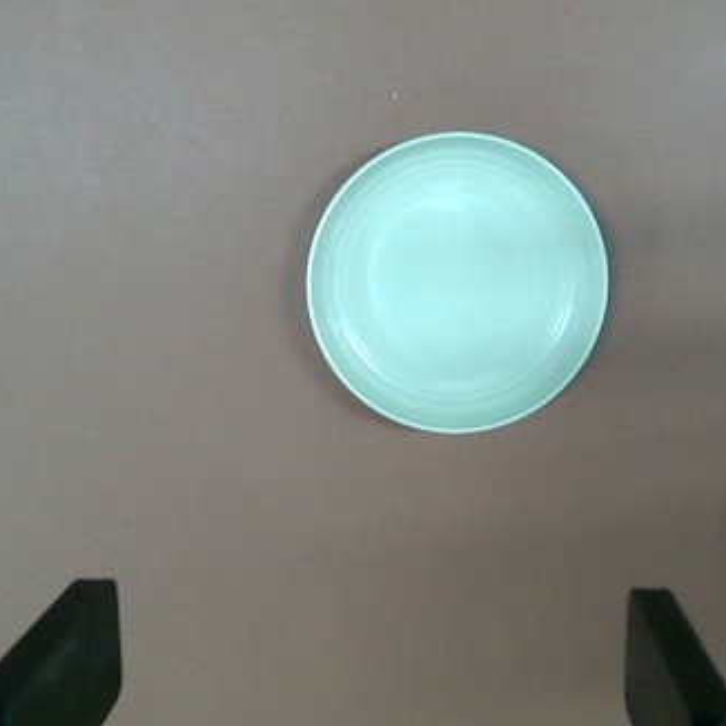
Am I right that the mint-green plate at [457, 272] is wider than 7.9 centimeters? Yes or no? yes
